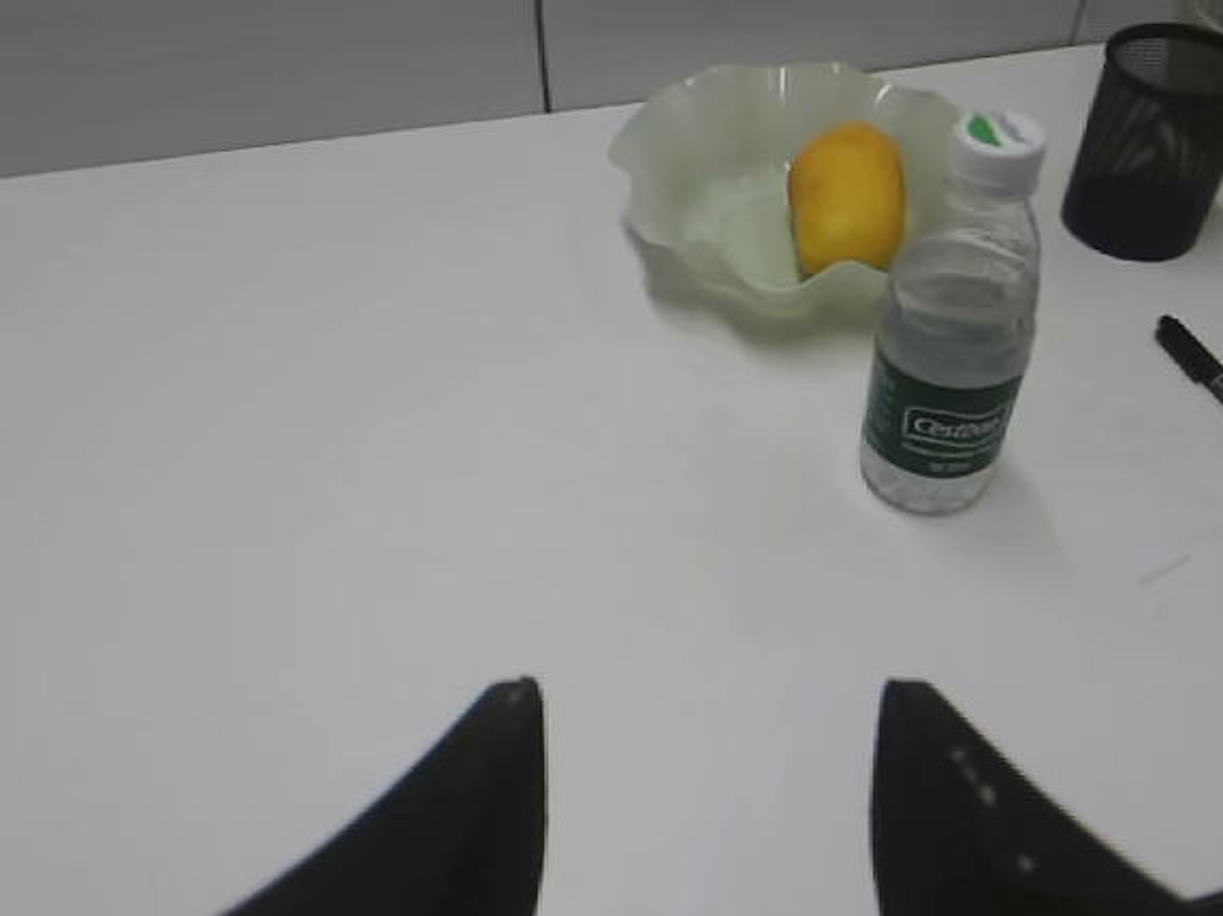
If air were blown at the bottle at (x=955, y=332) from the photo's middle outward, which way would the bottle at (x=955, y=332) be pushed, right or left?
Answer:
right
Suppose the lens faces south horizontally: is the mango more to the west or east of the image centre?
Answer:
west
